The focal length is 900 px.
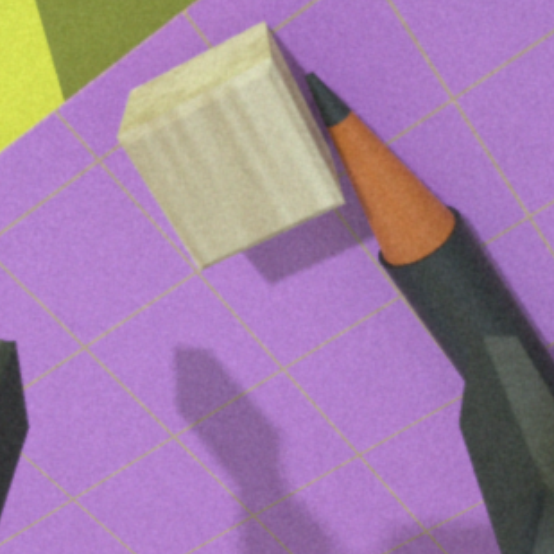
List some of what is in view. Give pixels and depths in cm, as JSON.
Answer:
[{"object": "marker", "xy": [440, 260], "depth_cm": 15.1}, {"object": "block", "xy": [230, 147], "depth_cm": 13.0}]

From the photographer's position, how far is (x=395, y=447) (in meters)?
0.19

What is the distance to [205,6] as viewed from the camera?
5.69 inches

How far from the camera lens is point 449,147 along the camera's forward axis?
15.9cm

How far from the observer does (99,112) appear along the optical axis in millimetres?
152

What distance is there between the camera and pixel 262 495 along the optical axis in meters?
0.20

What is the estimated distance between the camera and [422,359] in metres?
0.18

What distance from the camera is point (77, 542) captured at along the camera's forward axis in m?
0.20

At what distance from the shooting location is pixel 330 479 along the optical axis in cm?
19.4
